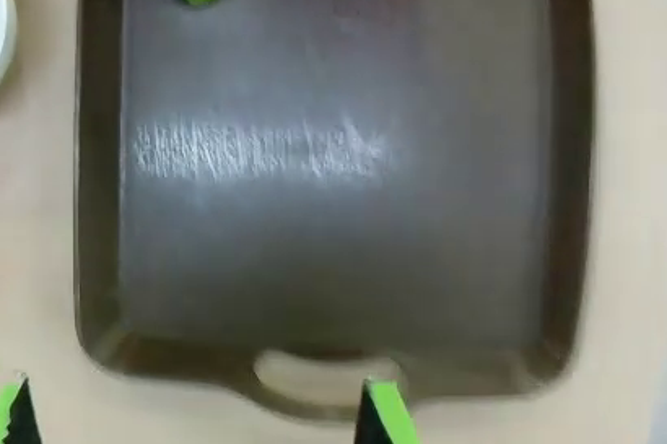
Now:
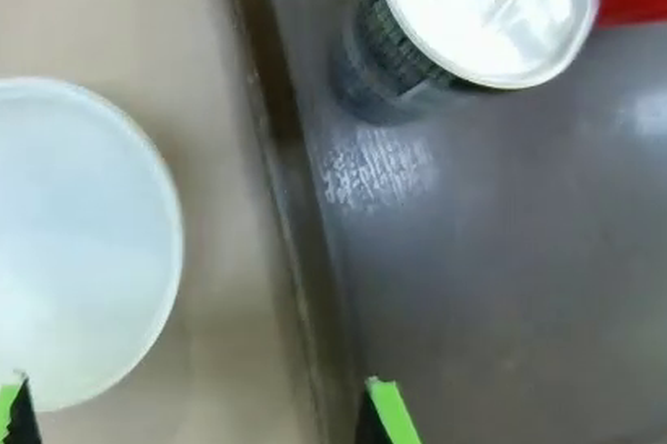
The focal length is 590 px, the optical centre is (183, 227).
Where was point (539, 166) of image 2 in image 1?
[300, 62]
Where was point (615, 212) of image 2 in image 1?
[370, 117]
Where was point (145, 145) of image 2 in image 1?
out of view
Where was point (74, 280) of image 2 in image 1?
out of view
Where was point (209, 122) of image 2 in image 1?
out of view
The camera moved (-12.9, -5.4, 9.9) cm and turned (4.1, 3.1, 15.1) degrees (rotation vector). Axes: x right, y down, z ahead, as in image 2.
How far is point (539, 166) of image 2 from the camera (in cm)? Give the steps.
Match in image 1: (300, 62)
Lens distortion: too large to triangulate
Depth by eye: about 22.1 cm
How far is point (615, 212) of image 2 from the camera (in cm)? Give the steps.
Match in image 1: (370, 117)
Lens distortion: too large to triangulate
Depth by eye: about 21.9 cm
